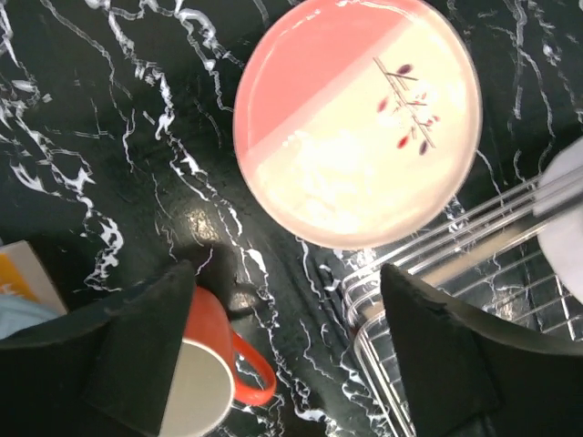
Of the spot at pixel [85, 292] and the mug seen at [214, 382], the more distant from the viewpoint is the spot at pixel [85, 292].
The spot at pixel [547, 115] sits 0.327 meters from the camera.
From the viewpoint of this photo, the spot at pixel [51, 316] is 0.258 meters away.
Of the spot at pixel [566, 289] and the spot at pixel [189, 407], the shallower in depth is the spot at pixel [189, 407].
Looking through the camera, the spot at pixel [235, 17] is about 0.270 meters away.
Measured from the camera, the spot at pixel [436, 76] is 0.294 meters away.
